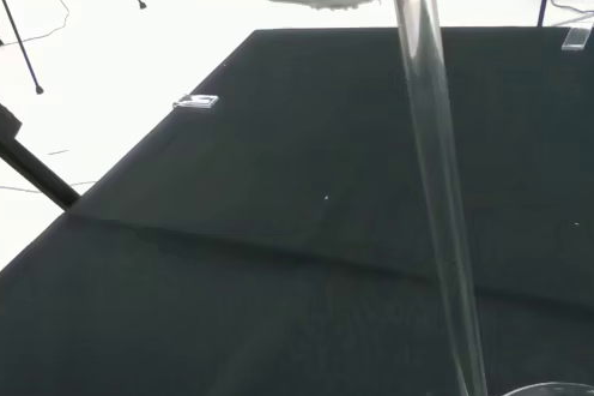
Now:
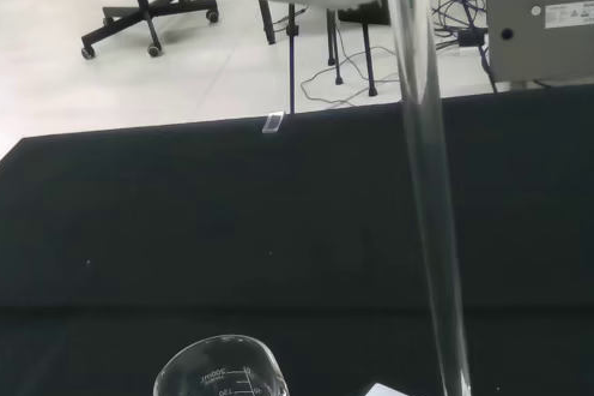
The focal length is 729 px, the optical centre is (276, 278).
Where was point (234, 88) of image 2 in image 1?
out of view
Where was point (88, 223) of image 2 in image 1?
[327, 147]
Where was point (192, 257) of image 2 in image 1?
[461, 212]
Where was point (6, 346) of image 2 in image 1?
[226, 291]
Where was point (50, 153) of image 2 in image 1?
[286, 51]
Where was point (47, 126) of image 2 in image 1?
[259, 14]
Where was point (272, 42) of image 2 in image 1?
out of view
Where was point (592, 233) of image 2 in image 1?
out of view
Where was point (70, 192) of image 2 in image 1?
[307, 104]
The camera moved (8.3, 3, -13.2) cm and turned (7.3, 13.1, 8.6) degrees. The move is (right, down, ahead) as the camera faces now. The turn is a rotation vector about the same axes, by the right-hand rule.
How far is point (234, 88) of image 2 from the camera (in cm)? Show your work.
In image 1: out of view, so can't triangulate
Depth ≈ 283.8 cm
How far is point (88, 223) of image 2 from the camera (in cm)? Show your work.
In image 1: (327, 147)
Lens distortion: small
Without the rotation = (327, 147) rotated by (-7.3, -13.1, -8.6) degrees = (147, 247)
Disparity in x = 147 - 88 = 59 px
Pixels from centre = 147 - 276 = -129 px
Depth = (focal length * move right - pixels from centre * move ahead) / disparity = (729 * 8.3 - (-129) * (-13.2)) / 59 = (6050.7 - 1702.8) / 59 = 4347.9 / 59 = 73.7 cm
